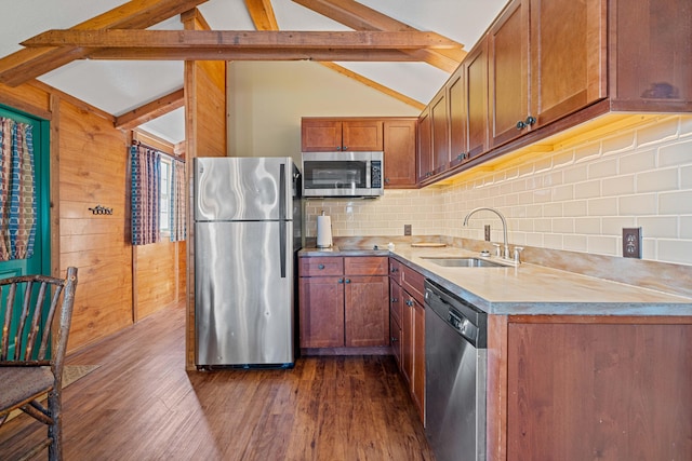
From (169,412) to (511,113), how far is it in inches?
100

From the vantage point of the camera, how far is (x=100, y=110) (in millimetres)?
3363

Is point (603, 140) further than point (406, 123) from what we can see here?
No

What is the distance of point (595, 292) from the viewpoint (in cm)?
116

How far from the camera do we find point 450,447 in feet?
4.28

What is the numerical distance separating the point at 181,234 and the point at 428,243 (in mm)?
3617

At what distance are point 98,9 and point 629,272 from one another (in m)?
3.45

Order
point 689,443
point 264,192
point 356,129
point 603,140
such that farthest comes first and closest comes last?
point 356,129, point 264,192, point 603,140, point 689,443

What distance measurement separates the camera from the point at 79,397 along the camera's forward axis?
2250 mm

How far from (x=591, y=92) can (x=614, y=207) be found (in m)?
0.55

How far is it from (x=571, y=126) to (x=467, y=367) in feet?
2.99

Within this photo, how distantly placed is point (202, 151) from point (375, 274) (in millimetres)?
1831

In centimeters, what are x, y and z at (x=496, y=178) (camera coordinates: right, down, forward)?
(104, -36, 230)

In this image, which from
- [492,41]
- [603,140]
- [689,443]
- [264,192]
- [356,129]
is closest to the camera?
[689,443]

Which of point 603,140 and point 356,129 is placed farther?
point 356,129

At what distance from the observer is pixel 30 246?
2.58m

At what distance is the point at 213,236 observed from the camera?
2.64 meters

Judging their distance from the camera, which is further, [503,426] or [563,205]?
[563,205]

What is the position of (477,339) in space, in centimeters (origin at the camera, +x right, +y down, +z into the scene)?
(43, 36, 109)

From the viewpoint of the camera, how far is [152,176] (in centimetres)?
414

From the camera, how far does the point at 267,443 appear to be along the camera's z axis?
1778 millimetres

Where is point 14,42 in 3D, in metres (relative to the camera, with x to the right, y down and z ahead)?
(-2.23, -1.27, 2.25)

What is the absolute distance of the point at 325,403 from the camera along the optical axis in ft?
7.09
